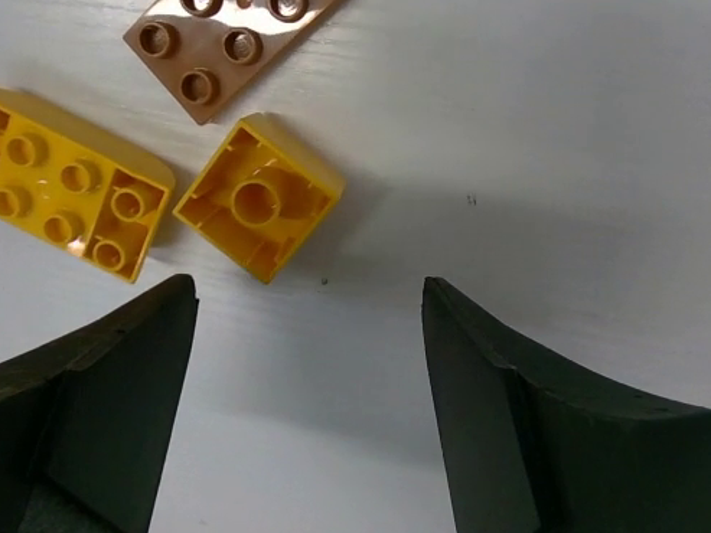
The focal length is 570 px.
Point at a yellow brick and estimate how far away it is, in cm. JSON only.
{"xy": [64, 179], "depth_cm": 15.0}
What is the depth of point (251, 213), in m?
0.147
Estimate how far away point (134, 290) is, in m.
0.180
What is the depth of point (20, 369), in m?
0.085
